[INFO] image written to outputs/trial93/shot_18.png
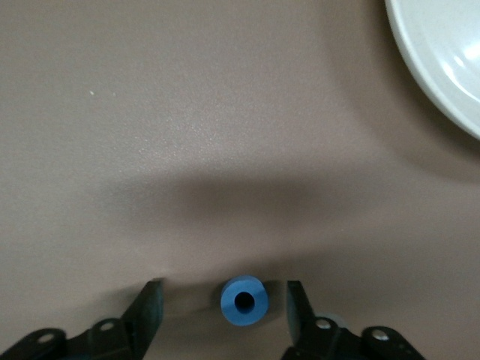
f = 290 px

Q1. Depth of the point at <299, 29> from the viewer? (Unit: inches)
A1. 6.1 in

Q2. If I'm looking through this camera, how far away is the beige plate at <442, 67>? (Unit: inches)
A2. 6.0 in

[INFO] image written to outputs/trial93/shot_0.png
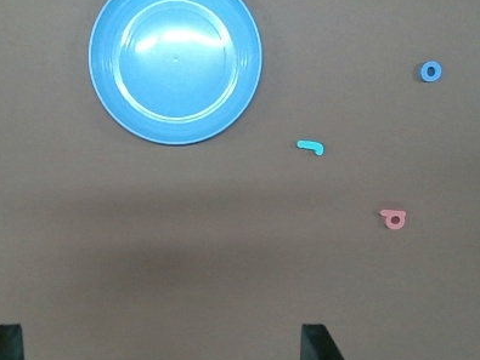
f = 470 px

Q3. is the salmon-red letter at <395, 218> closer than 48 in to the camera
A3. Yes

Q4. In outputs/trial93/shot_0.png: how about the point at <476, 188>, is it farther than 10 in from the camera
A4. Yes

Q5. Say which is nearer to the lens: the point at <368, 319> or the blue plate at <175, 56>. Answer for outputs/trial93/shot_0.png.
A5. The blue plate at <175, 56>

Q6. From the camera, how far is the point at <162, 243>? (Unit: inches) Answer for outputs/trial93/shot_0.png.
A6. 23.1 in

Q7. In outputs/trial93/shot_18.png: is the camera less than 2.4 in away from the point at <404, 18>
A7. No

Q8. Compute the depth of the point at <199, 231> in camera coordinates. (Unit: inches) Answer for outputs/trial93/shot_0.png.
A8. 23.2 in

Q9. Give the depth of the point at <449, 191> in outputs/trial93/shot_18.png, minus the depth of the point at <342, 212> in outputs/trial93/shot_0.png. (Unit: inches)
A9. -17.4 in

